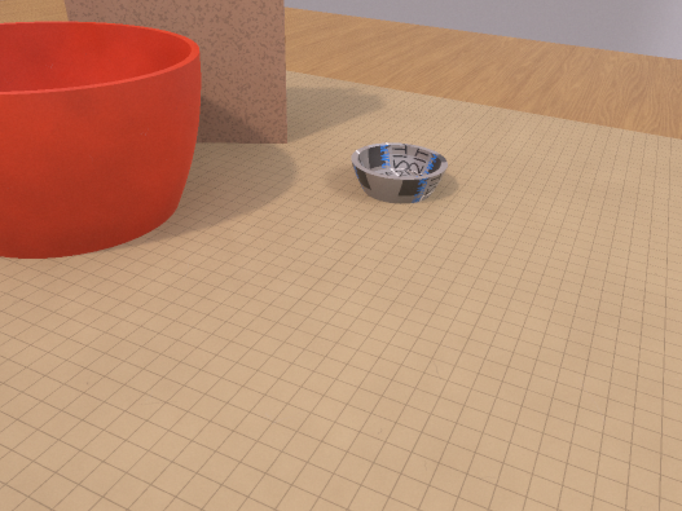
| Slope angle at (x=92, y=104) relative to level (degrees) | 88 |
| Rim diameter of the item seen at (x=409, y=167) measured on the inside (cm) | 4.7 |
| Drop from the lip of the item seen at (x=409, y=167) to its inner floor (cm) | 1.3 |
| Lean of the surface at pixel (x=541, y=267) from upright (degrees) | 90 |
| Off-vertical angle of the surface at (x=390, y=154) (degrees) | 20 |
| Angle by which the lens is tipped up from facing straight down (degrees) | 59 |
